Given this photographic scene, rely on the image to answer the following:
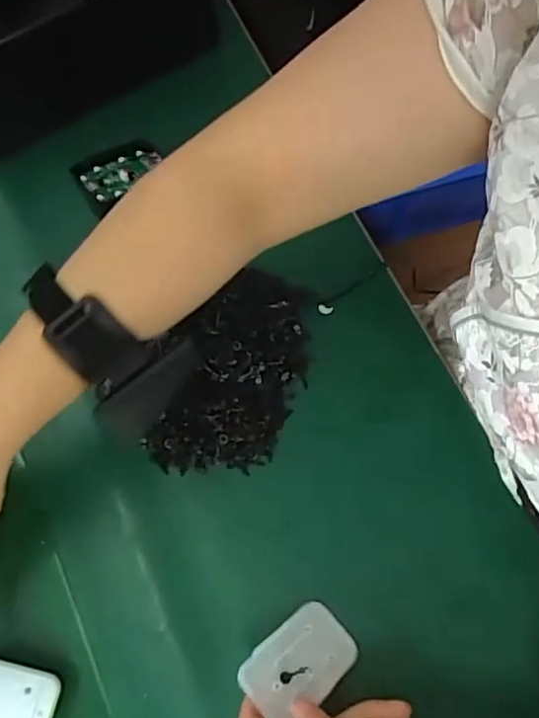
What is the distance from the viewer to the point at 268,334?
404 mm

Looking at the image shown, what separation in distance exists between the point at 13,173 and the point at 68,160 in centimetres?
4.6

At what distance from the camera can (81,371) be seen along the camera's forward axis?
0.292 meters

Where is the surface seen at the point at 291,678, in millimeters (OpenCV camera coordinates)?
(13, 189, 326)

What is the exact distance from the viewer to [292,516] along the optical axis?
38.6 centimetres

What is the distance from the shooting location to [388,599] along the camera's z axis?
371 millimetres

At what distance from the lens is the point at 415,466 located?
0.387 meters

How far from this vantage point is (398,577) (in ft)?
1.230

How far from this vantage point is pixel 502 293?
243 mm

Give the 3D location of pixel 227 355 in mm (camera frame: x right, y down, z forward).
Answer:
(-30, -2, 402)

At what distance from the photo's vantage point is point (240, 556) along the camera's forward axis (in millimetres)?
380

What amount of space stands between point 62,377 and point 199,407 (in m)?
0.115

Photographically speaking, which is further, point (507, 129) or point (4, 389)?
point (4, 389)

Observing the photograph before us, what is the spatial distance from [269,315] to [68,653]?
0.865 ft

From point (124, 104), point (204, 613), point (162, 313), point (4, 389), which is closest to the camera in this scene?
point (4, 389)

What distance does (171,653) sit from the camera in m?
0.358

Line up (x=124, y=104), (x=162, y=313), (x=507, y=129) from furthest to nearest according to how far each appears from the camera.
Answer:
(x=124, y=104), (x=162, y=313), (x=507, y=129)

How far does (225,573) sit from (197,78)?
1.325 feet

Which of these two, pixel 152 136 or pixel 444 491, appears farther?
pixel 152 136

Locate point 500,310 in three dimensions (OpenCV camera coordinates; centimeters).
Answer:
(9.6, -2.0, 23.9)

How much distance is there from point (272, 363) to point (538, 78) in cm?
24.6

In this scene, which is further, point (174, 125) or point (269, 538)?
point (174, 125)
